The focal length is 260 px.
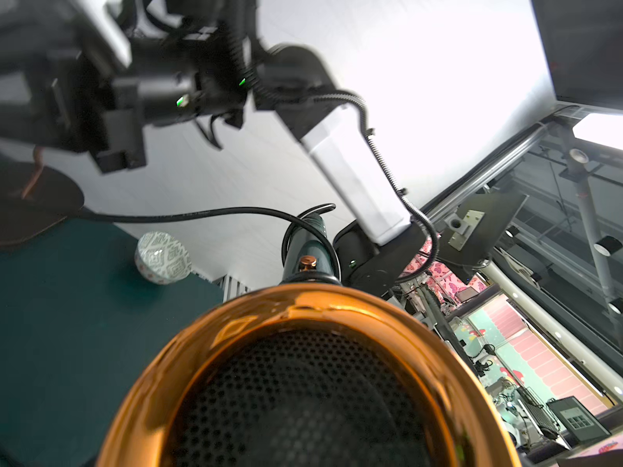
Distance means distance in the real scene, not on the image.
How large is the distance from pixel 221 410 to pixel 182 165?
2.001 feet

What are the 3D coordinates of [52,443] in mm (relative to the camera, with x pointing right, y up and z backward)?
(-301, -229, -300)

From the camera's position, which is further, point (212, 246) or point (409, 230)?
point (212, 246)

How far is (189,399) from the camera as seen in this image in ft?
0.20

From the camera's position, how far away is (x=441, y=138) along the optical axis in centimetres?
66.2

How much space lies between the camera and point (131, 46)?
15.4 cm

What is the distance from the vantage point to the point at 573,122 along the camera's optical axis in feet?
2.03

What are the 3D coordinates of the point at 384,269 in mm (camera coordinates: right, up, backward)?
(101, -46, -372)

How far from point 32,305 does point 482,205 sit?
959 mm

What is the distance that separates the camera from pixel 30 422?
29.6 cm

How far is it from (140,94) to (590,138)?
0.83m

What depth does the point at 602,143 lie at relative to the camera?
55.4 cm

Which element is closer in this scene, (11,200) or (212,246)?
(11,200)

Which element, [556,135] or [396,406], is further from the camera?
[556,135]

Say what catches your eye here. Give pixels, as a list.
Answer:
- black cord [197, 215]

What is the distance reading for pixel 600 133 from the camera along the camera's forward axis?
0.56m

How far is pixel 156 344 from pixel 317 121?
0.46m

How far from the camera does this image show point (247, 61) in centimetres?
20.1
